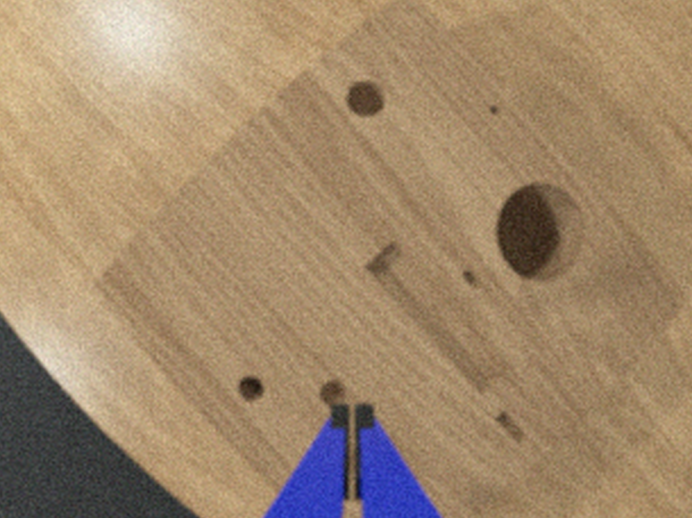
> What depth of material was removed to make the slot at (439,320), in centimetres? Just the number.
0.6
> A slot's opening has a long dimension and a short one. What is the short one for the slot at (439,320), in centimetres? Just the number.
1.7
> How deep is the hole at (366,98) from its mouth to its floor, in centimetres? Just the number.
1.3
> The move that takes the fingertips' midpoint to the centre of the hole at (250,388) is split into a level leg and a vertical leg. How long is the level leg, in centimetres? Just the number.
4.8
